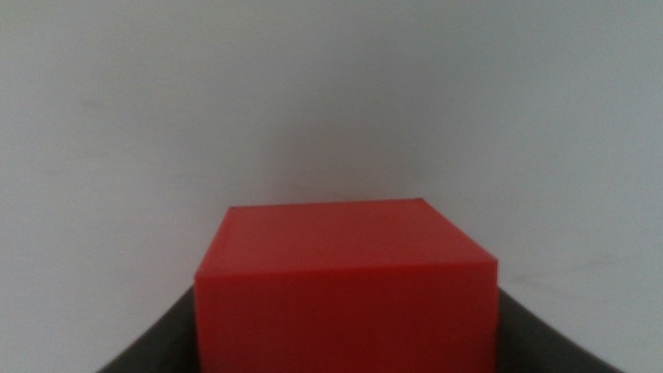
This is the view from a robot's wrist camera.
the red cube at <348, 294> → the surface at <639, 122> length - 122 millimeters
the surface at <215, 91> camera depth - 143 millimeters
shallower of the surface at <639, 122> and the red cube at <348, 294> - The red cube at <348, 294>
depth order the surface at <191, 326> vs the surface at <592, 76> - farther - The surface at <592, 76>
